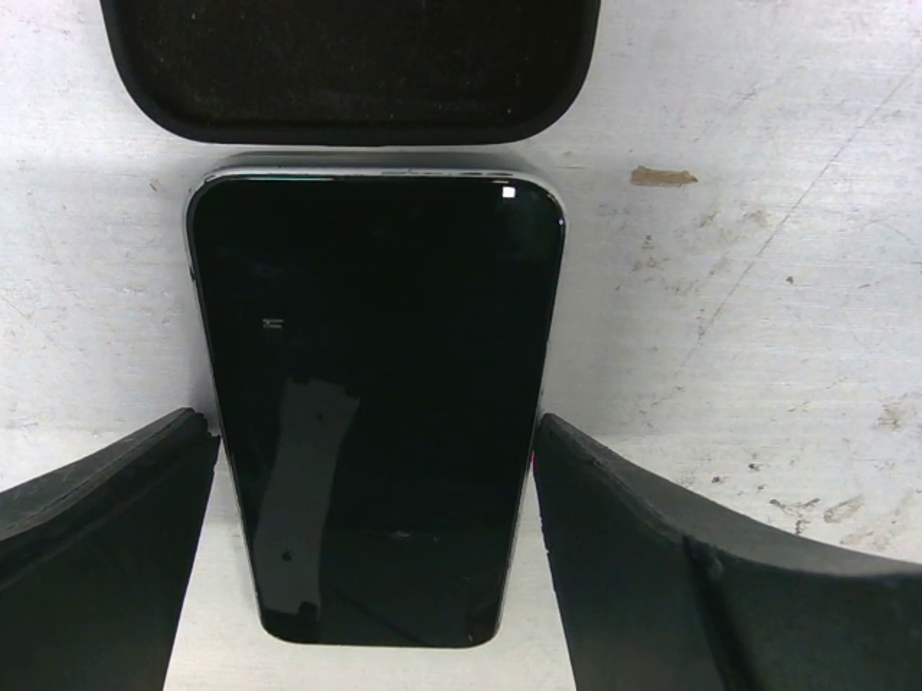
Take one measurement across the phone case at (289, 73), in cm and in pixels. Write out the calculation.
Real size ≈ 7.8 cm
Edges: (120, 73), (587, 73)
Size in the image = 587 - 120 = 467 px
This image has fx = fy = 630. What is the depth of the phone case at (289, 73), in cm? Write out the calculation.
Depth = focal length · real size / size in the image = 630 · 7.8 / 467 = 10.5 cm
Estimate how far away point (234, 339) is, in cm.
12.9
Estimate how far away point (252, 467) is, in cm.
14.9
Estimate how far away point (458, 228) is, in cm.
11.5
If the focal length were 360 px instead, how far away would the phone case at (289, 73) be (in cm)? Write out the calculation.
Depth = focal length · real size / size in the image = 360 · 7.8 / 467 = 6.0 cm
